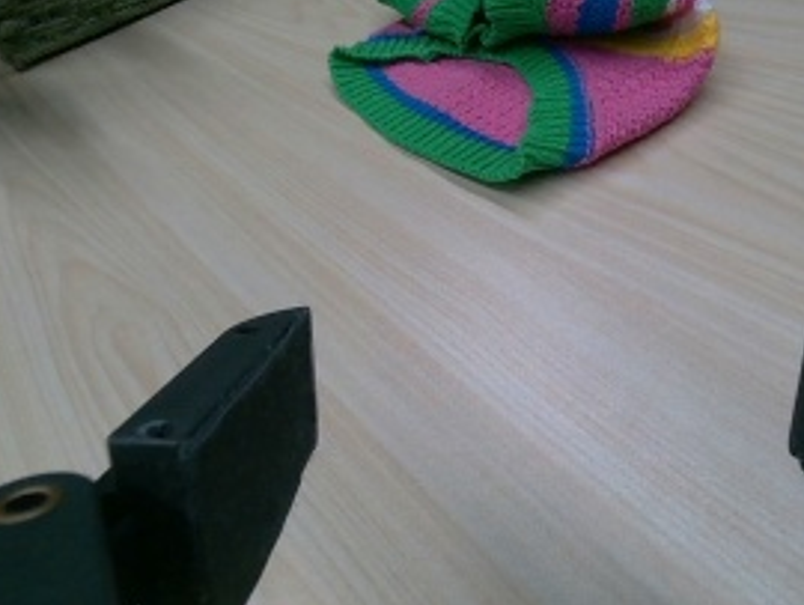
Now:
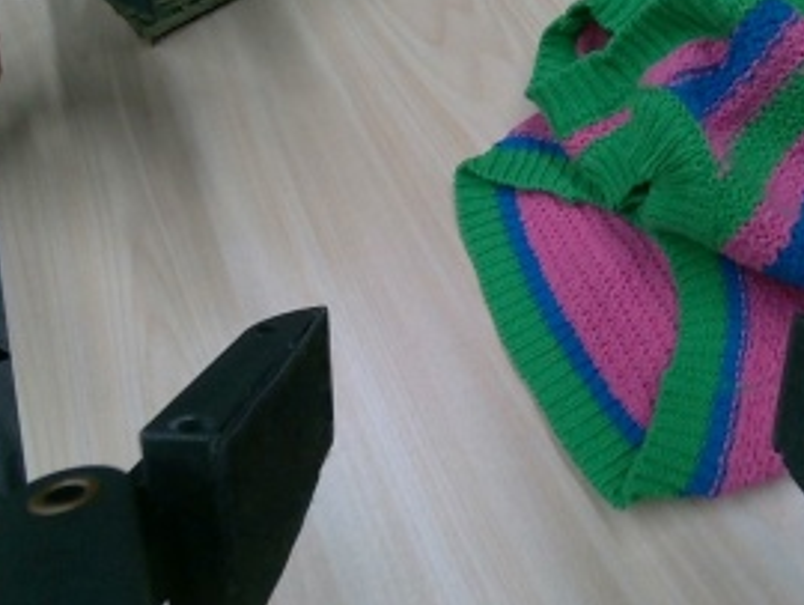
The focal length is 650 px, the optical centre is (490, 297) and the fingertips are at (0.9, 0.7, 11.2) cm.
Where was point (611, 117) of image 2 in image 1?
out of view
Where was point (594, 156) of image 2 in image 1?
[439, 9]
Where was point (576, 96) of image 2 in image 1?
out of view
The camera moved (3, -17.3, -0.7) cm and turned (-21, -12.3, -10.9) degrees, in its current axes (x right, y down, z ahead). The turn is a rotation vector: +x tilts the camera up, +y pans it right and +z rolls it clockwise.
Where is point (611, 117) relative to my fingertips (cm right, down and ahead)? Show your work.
Same point in image 1: out of view, so can't triangulate
Depth ~ 23.0 cm
Right of the camera = (x - centre x) * depth / focal length = (611 - 490) * 23.0 / 650 = 4.3 cm
Down from the camera = (y - centre y) * depth / focal length = (117 - 297) * 23.0 / 650 = -6.4 cm
Offset = (right, down, depth) - fingertips = (4.3, -6.4, 23.0) - (0.9, 0.7, 11.2) = (3.4, -7.1, 11.8) cm
If I closed now, would that point be between the fingertips? no
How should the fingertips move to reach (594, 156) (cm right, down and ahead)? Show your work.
Same point in image 1: (439, 9)
Lens distortion: small
With the camera's turn undone = (439, 9) rotated by (21, 12.3, 10.9) degrees = (687, -351)
Parallax in y = -351 - 156 = -507 px
Pixels from centre = -351 - 297 = -648 px
Depth = (focal length * move down - pixels from centre * move ahead) / parallax = (650 * (-17.3) - (-648) * (-0.7)) / (-507) = (-11245 - 453.6) / (-507) = -11698.6 / (-507) = 23.1 cm
Right of the camera = (x - centre x) * depth / focal length = (594 - 490) * 23.1 / 650 = 3.7 cm
Down from the camera = (y - centre y) * depth / focal length = (156 - 297) * 23.1 / 650 = -5.0 cm
Offset = (right, down, depth) - fingertips = (3.7, -5.0, 23.1) - (0.9, 0.7, 11.2) = (2.8, -5.7, 11.9) cm
If I closed now, would that point be between the fingertips? no
